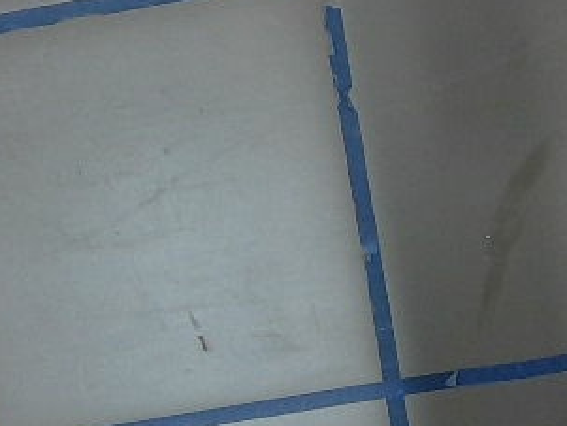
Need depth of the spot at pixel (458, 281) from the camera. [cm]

I'd estimate 48.3 cm.

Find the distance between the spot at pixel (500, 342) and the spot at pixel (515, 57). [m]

Straight line: 0.158 m.

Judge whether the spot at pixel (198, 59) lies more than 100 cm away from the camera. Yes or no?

No.

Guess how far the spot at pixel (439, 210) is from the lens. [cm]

Somewhere near 47.7 cm.

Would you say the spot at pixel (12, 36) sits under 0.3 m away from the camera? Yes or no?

No.

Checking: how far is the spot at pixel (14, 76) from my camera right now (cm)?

It's 47.8 cm away.

